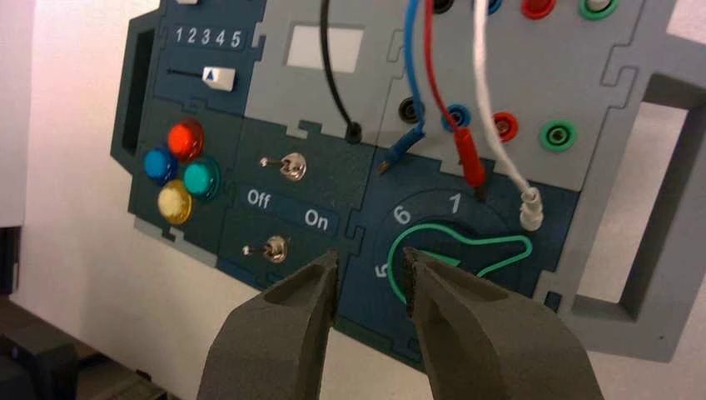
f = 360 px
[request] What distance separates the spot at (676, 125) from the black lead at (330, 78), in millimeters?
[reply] about 181 millimeters
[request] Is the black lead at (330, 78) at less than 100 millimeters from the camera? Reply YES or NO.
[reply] NO
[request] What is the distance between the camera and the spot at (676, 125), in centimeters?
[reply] about 17.7 centimeters
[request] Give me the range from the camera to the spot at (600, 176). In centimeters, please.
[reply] about 14.8 centimeters
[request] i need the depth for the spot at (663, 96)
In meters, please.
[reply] about 0.153 meters
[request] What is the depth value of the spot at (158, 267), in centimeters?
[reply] about 41.3 centimeters
